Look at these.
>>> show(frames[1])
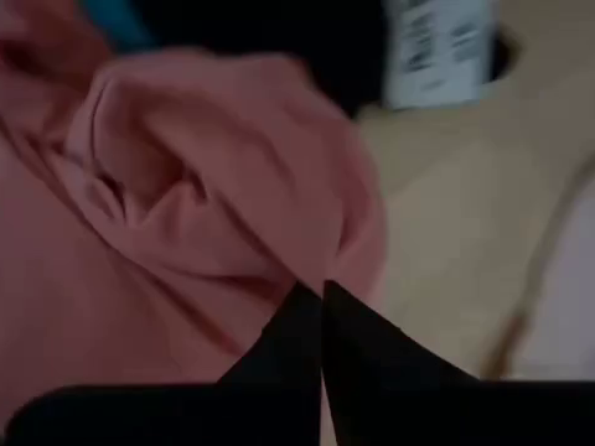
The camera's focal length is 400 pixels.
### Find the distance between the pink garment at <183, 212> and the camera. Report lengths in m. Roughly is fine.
around 0.15 m

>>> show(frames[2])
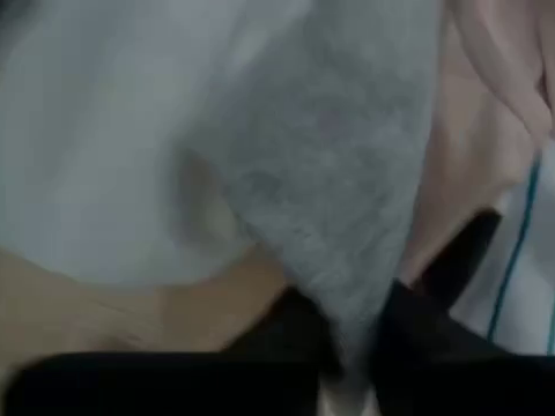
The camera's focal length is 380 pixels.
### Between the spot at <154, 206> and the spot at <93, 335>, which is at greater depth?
the spot at <93, 335>

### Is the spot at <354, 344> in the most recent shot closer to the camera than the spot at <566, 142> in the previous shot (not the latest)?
yep

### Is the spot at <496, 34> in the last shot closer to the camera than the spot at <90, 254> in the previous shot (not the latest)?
yep

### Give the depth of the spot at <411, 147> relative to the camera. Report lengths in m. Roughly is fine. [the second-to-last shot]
around 0.18 m

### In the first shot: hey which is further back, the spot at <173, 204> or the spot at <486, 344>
the spot at <486, 344>

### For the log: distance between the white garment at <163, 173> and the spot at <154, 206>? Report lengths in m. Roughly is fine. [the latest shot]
around 0.01 m

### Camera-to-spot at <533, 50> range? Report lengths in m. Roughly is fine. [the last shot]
around 0.13 m

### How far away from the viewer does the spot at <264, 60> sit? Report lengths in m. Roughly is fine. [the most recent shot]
around 0.11 m

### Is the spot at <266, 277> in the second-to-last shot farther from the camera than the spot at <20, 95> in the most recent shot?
yep

